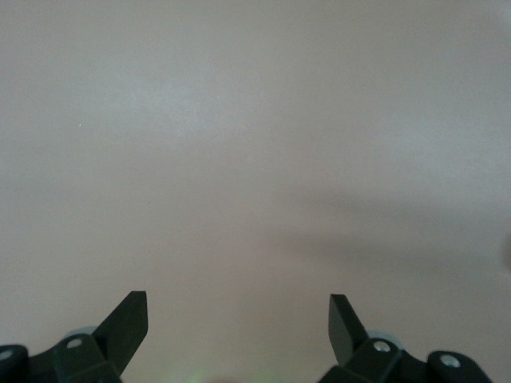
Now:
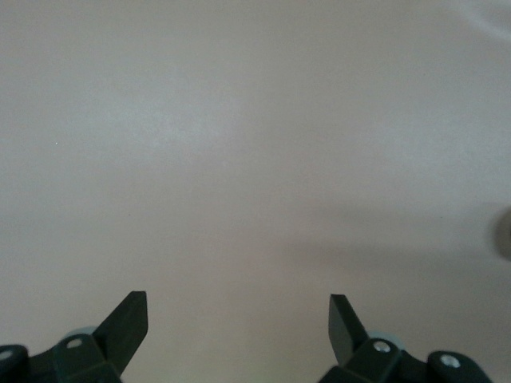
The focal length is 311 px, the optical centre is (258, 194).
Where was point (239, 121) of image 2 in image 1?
[267, 116]
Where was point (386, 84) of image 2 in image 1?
[421, 89]
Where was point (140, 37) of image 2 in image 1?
[173, 22]
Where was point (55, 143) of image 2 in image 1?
[79, 124]
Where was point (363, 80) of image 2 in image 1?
[398, 84]
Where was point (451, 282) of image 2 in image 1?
[464, 293]
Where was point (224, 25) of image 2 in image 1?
[260, 15]
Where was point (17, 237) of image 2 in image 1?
[35, 216]
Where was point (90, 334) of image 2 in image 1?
on the gripper
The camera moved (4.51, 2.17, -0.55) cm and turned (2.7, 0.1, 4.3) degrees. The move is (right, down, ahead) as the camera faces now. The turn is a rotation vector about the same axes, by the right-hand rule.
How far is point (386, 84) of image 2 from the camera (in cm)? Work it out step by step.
Match in image 1: (421, 89)
Lens distortion: small
Without the rotation = (421, 89) rotated by (-2.7, -0.1, -4.3) degrees = (410, 94)
Shift in x = 410 − 386 = 24 px
Pixels from centre = 410 − 258 = 152 px
Depth = (focal length × move right − pixels from centre × move ahead) / shift = (311 × 4.51 − 152 × (-0.55)) / 24 = (1402.61 − (-83.6)) / 24 = 1486.21 / 24 = 61.9 cm
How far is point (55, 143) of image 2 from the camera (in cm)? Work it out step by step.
Match in image 1: (79, 124)
Lens distortion: small
Without the rotation = (79, 124) rotated by (-2.7, -0.1, -4.3) degrees = (76, 153)
Shift in x = 76 − 55 = 21 px
Pixels from centre = 76 − 258 = -182 px
Depth = (focal length × move right − pixels from centre × move ahead) / shift = (311 × 4.51 − (-182) × (-0.55)) / 21 = (1402.61 − 100.1) / 21 = 1302.51 / 21 = 62.0 cm
